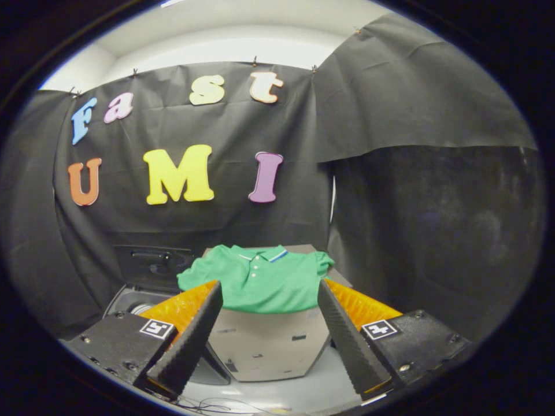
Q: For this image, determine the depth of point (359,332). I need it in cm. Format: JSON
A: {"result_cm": 6.7}
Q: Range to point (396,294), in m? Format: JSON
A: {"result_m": 0.515}
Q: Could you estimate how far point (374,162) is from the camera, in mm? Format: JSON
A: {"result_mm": 607}
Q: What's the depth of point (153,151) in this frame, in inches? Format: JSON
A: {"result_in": 29.8}
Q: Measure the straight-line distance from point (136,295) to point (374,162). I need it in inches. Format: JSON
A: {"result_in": 44.5}
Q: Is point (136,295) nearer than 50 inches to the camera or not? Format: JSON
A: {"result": true}
